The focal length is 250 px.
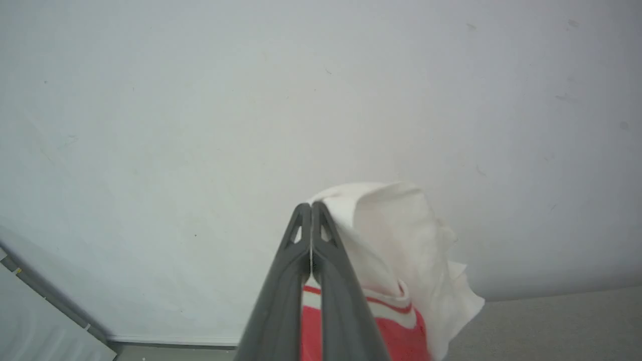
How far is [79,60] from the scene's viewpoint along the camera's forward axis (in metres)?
0.396

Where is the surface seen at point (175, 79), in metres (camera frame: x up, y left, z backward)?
(0.163, 0.242, -0.411)

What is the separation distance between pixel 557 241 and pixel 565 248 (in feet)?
0.081

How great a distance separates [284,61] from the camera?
373 millimetres

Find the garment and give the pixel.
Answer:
[401,236]

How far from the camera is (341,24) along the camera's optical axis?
1.102 feet

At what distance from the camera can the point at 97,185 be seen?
520mm

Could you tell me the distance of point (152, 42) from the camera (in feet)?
1.247

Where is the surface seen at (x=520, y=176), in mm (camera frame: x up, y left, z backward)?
(-1, -319, -382)

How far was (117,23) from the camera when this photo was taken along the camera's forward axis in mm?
363

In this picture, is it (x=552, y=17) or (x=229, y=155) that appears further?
(x=229, y=155)

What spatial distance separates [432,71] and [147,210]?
61.2 cm

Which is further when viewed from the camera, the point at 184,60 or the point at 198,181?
the point at 198,181

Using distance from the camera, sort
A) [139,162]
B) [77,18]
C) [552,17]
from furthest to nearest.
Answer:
[139,162] > [77,18] > [552,17]

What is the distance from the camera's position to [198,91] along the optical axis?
41.7cm

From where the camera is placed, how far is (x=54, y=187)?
538mm

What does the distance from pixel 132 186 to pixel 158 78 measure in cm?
24.4

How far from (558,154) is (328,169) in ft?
1.160
